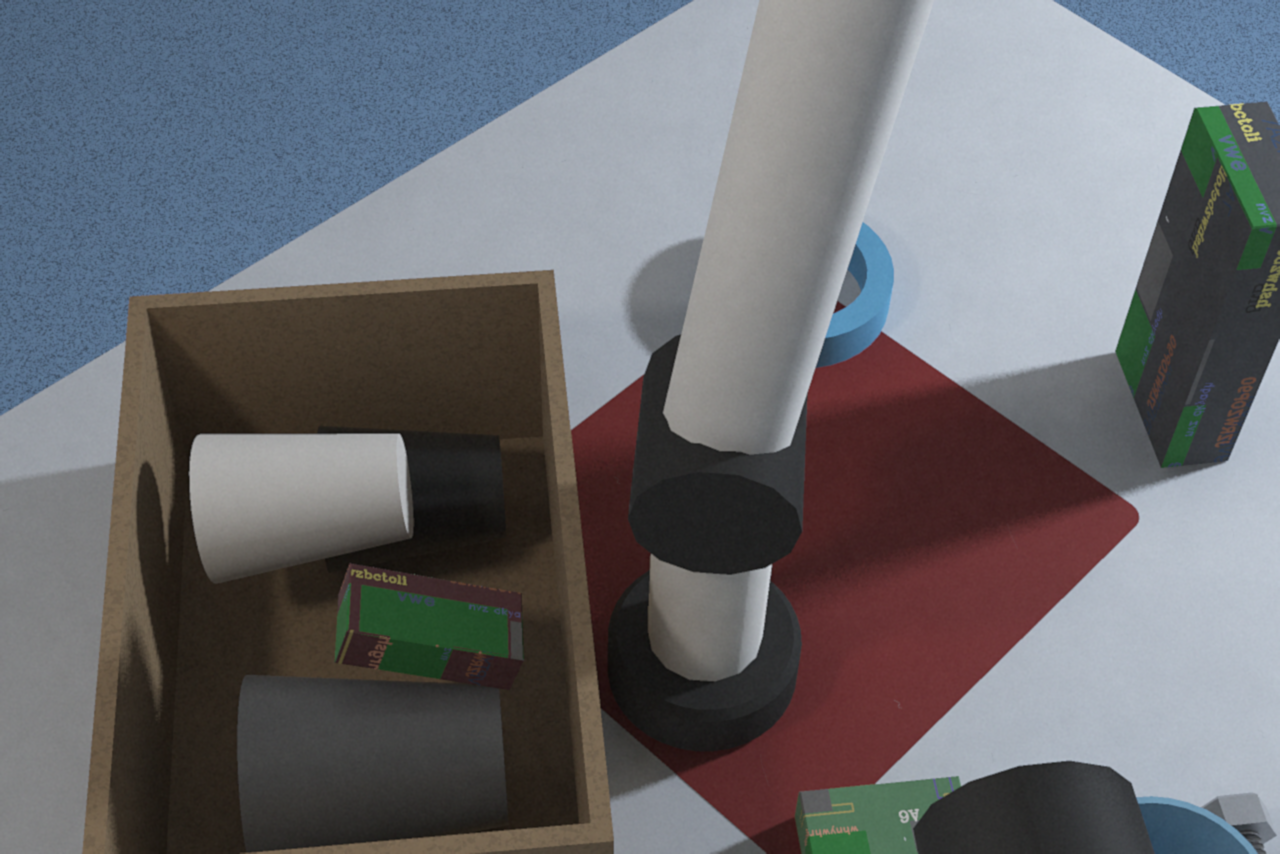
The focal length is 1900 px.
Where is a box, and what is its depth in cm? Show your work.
Pixel: (1208, 288)
Opposite edges: (1159, 462), (1272, 112)
Apparent size = √((1272 - 1159)² + (462 - 112)²) = 368 px
Actual size ≈ 19.2 cm
Depth = focal length × actual size / apparent size = 1900 × 19.2 / 368 = 99.1 cm
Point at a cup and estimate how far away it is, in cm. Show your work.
Pixel: (367, 761)
Opposite edges: (238, 764), (502, 746)
Apparent size = √((502 - 238)² + (764 - 746)²) = 265 px
Actual size ≈ 10.9 cm
Depth = focal length × actual size / apparent size = 1900 × 10.9 / 265 = 78.2 cm
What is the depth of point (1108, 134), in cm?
115.3
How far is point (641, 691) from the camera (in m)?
0.864
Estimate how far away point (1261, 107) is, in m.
0.905
